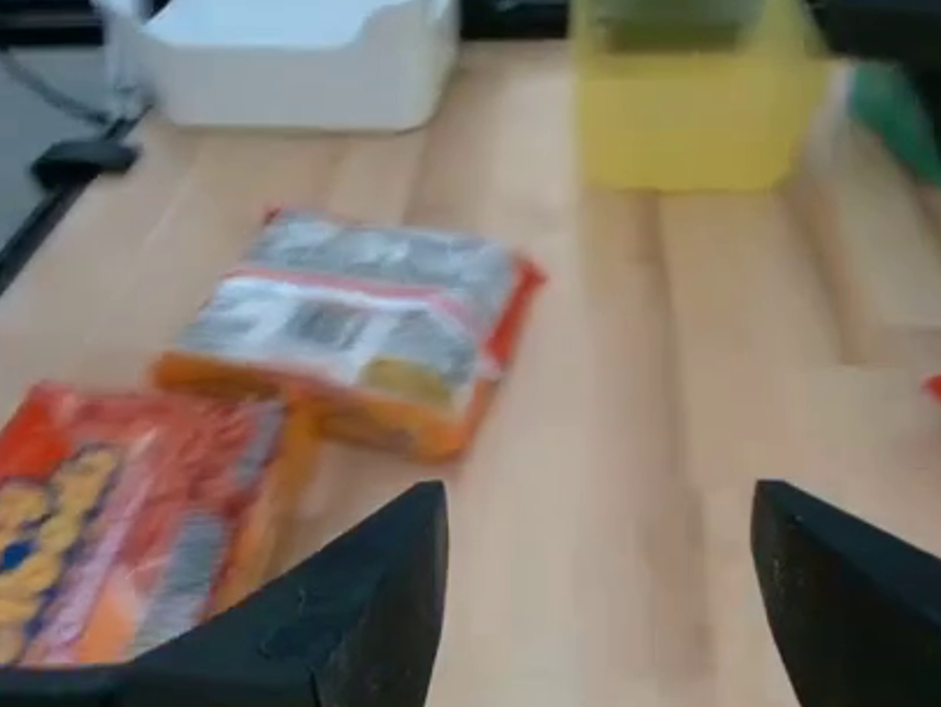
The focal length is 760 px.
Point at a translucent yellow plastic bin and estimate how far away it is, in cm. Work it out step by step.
Location: (691, 117)
Edge pixels: (577, 78), (828, 74)
Span in pixels = sqrt((828 - 577)**2 + (78 - 74)**2) = 251 px
Physical span ~ 12.1 cm
Distance = focal length * physical span / span in pixels = 760 * 12.1 / 251 = 36.6 cm
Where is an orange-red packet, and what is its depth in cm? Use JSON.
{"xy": [103, 538], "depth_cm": 23.0}
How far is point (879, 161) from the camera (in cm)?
43.0
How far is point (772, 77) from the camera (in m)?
0.362
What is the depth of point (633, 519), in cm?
27.5
